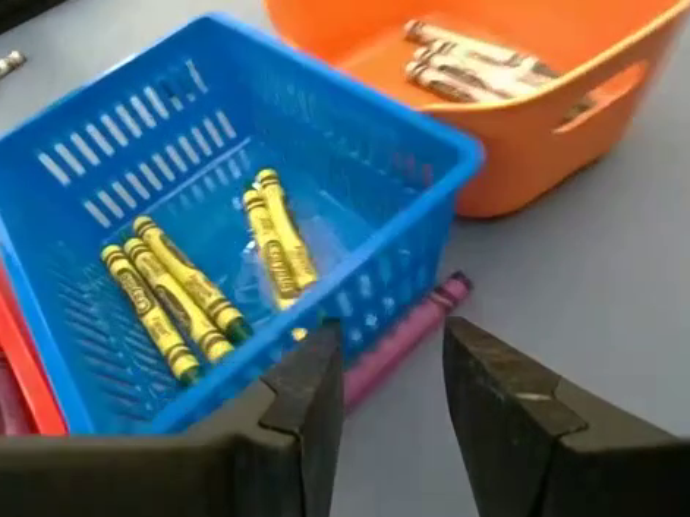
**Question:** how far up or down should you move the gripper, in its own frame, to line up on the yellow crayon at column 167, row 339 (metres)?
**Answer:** The TCP, moving up or down in the gripper frame to center on the yellow crayon at column 167, row 339, needs to go 0.027 m down.

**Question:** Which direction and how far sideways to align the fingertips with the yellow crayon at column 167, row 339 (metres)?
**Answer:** 0.075 m to the left to line up with the yellow crayon at column 167, row 339.

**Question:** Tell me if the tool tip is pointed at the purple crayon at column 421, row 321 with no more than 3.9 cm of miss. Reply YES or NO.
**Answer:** YES

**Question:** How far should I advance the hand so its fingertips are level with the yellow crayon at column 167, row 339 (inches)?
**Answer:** 2.0 in more.

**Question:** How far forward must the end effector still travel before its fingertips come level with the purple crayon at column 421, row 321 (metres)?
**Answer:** 0.039 m more.

